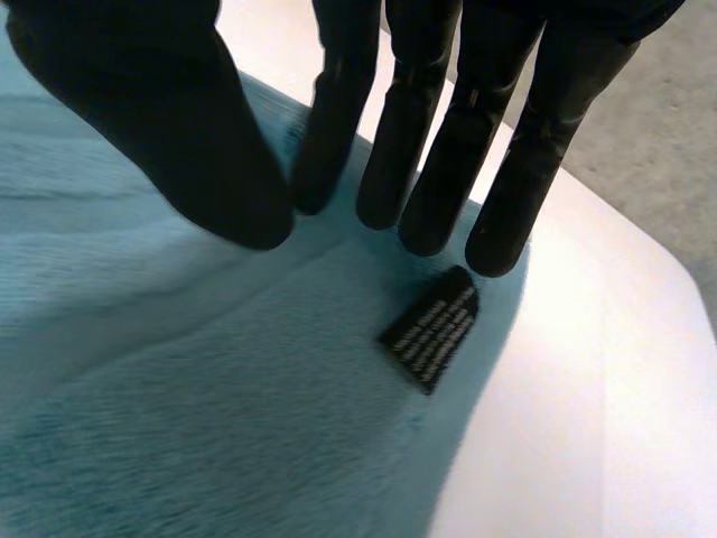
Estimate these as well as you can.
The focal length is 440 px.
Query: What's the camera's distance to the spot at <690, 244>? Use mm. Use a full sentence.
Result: Along the camera's viewing axis, the spot at <690, 244> is 496 mm out.
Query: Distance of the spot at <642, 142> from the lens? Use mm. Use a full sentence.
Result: From where the picture was taken, the spot at <642, 142> is about 471 mm away.
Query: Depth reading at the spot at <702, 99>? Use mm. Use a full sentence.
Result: As far as I can tell, the spot at <702, 99> is 433 mm from the camera.
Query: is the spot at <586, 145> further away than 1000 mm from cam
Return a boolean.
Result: false
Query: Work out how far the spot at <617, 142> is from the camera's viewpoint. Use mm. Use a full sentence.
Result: In this image, the depth of the spot at <617, 142> is roughly 480 mm.
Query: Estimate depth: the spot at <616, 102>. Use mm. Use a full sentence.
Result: The distance from the camera to the spot at <616, 102> is 464 mm.
